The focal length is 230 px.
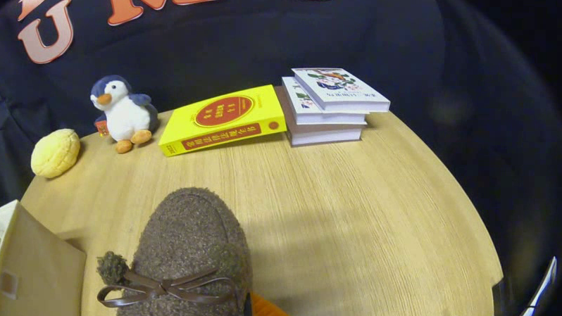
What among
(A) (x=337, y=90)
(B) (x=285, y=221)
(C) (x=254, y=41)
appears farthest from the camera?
(C) (x=254, y=41)

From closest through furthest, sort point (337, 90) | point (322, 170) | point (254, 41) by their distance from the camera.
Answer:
1. point (322, 170)
2. point (337, 90)
3. point (254, 41)

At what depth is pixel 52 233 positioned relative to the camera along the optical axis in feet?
0.635

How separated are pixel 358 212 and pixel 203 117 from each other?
382mm

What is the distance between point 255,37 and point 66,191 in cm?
69.8

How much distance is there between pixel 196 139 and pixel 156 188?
0.136 metres

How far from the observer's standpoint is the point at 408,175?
38.0cm

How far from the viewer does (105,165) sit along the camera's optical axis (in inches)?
17.70

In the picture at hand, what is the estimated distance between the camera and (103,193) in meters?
0.377

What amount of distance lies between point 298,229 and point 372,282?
136 mm

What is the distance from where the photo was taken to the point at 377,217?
316 millimetres

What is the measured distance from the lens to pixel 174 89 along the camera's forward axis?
66.2 cm

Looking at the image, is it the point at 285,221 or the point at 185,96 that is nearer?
the point at 285,221

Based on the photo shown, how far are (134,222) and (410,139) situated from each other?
1.930 feet

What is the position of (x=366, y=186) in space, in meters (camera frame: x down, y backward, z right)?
(0.048, -0.364, 0.143)

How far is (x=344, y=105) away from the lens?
42.7 cm

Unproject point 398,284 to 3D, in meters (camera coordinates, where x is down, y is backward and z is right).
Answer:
(0.175, -0.233, 0.167)

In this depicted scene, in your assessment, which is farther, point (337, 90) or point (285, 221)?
point (337, 90)

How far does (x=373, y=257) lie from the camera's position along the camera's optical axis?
10.53 inches

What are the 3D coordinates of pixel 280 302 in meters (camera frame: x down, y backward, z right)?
(0.193, -0.224, 0.008)

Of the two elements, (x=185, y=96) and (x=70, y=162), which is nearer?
(x=70, y=162)

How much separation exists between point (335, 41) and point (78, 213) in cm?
85.0

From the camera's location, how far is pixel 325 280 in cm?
24.7
